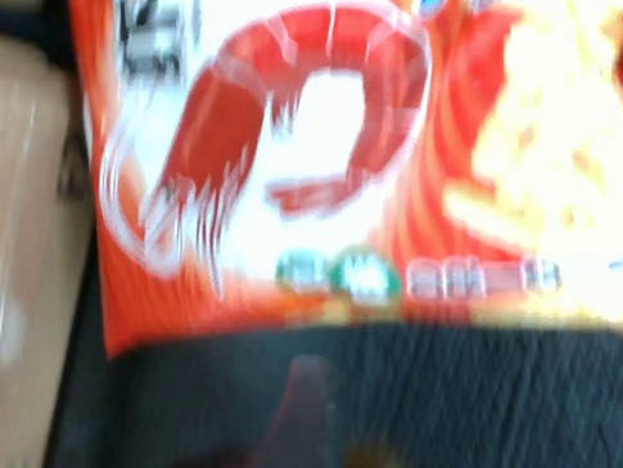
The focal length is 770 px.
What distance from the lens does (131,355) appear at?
31.1 cm

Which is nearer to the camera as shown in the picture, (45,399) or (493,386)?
(493,386)

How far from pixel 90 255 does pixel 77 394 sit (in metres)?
0.058

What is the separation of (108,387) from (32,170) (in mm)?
106

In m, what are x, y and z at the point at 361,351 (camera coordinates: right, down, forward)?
(0.018, 0.042, 0.280)

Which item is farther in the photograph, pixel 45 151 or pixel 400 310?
pixel 45 151

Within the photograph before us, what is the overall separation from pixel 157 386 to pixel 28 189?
0.100 metres

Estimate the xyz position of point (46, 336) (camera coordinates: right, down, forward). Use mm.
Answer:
(-101, 39, 293)

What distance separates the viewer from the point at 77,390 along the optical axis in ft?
1.043

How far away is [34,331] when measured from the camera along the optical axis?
11.14 inches

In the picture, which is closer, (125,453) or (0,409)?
(0,409)

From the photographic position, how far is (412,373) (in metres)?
0.274

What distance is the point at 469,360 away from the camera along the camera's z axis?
0.267 meters

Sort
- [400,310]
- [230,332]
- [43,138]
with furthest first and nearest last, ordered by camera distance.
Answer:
[230,332]
[43,138]
[400,310]

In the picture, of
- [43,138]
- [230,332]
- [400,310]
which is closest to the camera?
[400,310]

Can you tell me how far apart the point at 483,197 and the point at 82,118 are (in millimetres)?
144

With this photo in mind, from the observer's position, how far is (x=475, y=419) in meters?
0.268

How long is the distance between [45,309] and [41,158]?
63 millimetres

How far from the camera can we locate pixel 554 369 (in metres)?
0.258

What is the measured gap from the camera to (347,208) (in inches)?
8.63

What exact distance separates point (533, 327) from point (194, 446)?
0.138 meters

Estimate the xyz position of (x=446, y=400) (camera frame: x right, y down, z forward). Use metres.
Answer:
(0.046, 0.057, 0.271)

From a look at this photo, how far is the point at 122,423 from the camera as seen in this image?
31.5 cm
